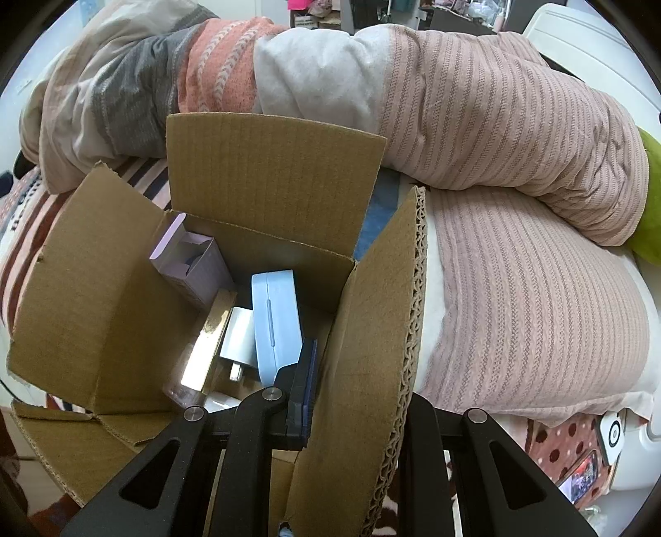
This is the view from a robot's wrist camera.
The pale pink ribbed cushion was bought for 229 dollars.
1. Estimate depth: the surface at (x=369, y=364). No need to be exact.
3 in
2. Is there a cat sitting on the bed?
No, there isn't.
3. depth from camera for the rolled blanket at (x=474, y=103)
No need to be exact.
6 in
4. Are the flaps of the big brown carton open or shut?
They're open.
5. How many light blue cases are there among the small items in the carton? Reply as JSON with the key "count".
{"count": 1}
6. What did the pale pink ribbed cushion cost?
It cost 229 dollars.
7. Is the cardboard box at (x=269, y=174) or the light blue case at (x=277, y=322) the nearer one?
the cardboard box
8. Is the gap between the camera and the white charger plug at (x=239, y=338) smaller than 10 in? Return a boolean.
true
